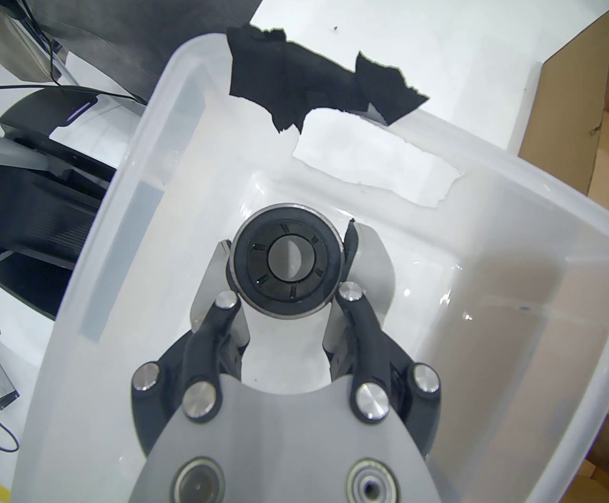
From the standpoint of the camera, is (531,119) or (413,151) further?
(531,119)

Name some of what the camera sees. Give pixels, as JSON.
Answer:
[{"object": "clear plastic bin", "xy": [142, 144]}]

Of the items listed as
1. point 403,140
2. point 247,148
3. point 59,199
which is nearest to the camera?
point 403,140

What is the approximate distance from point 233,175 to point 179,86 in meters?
0.094

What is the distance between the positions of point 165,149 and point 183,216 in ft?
0.314

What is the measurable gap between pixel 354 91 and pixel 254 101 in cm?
4.5

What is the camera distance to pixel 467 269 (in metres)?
0.162

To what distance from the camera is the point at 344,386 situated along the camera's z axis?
0.063 meters

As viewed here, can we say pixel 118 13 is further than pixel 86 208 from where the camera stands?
No

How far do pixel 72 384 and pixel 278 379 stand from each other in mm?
121

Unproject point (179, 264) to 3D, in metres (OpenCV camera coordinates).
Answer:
(-0.094, 0.010, 0.166)

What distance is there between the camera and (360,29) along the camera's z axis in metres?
0.171

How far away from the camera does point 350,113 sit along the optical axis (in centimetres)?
7.9

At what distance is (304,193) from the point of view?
16.7 cm

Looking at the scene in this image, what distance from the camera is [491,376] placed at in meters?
0.117

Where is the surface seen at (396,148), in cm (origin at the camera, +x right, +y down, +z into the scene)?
(3.5, -3.9, 8.6)

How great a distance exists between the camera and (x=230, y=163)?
0.166 metres

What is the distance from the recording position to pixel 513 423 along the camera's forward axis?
97 millimetres
